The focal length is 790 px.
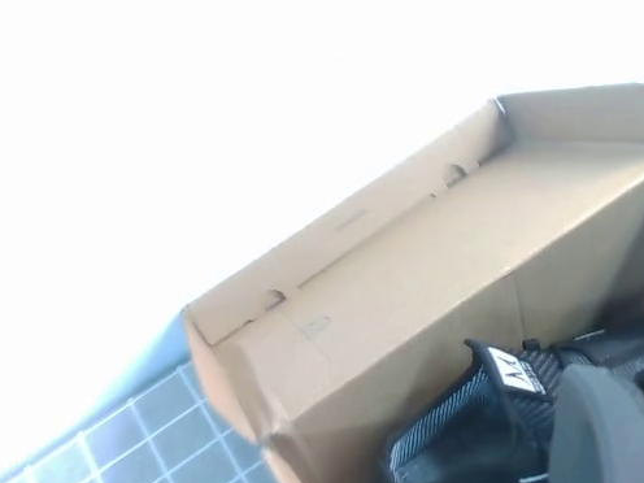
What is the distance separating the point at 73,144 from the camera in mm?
475

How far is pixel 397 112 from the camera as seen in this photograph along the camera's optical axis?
0.605 metres

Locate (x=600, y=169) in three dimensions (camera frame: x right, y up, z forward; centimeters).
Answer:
(18.9, 4.9, 54.0)

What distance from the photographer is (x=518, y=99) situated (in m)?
0.641

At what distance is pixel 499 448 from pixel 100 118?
0.307 metres

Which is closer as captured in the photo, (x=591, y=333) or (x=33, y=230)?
(x=33, y=230)

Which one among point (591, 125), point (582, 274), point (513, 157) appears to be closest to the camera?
point (582, 274)

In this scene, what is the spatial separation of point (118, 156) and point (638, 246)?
1.149ft

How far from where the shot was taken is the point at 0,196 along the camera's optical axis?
1.542ft

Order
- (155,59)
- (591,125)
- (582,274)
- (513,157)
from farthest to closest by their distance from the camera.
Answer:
(513,157), (591,125), (582,274), (155,59)

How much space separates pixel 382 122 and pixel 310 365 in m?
0.202

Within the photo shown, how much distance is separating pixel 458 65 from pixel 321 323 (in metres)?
0.227

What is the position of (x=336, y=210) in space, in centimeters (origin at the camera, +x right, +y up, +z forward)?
(1.2, 2.5, 63.7)

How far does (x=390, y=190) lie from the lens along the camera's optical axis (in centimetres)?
64.6

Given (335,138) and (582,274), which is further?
(335,138)

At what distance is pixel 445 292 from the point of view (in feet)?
1.648

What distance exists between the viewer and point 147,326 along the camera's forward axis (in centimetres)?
60.6

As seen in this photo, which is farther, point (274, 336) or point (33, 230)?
point (274, 336)

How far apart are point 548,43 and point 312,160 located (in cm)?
22.7

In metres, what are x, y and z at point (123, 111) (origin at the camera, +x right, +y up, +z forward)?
(-0.119, 0.079, 0.479)

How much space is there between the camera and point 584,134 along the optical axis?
0.588m

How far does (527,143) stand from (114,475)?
431mm

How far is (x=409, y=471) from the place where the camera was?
1.512 ft
